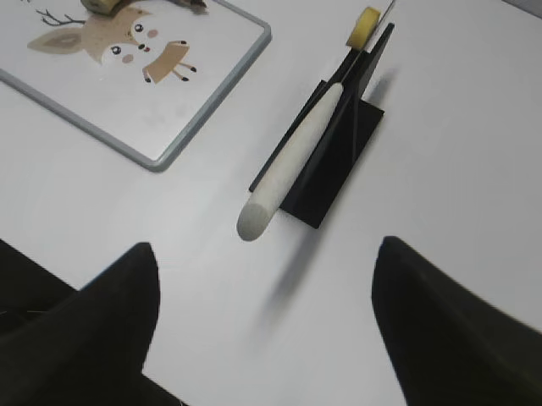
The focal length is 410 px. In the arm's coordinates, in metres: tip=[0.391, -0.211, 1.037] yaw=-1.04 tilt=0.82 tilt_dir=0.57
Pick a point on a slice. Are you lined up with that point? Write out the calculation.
Slice: pixel (366, 25)
Where the gripper would land if lowered vertically: (277, 330)
Gap right in the image ~ 0.073 m
Gap up in the image ~ 0.212 m
Image right, in the arm's axes = (cos(yaw), sin(yaw)) = (cos(-1.04), sin(-1.04)) = (0.506, -0.862)
Image up, in the arm's axes = (-sin(yaw), cos(yaw)) = (0.862, 0.506)
Move = gap right * image right + gap up * image up = 0.073 * (0.506, -0.862) + 0.212 * (0.862, 0.506) = (0.220, 0.044) m
Goal = tip + move = (0.391, -0.211) + (0.220, 0.044) = (0.611, -0.167) m
Length of the move = sqrt(0.220**2 + 0.044**2) = 0.224 m
Lined up (within 0.02 m)? 0.224 >= 0.02, so no
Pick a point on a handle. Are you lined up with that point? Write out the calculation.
Handle: pixel (292, 160)
Where the gripper would land if lowered vertically: (277, 330)
Gap right in the image ~ 0.014 m
Gap up in the image ~ 0.094 m
Image right, in the arm's axes = (cos(yaw), sin(yaw)) = (cos(-1.04), sin(-1.04)) = (0.506, -0.862)
Image up, in the arm's axes = (-sin(yaw), cos(yaw)) = (0.862, 0.506)
Move = gap right * image right + gap up * image up = 0.014 * (0.506, -0.862) + 0.094 * (0.862, 0.506) = (0.088, 0.035) m
Goal = tip + move = (0.391, -0.211) + (0.088, 0.035) = (0.479, -0.176) m
Length of the move = sqrt(0.088**2 + 0.035**2) = 0.095 m
Lined up (within 0.02 m)? 0.095 >= 0.02, so no
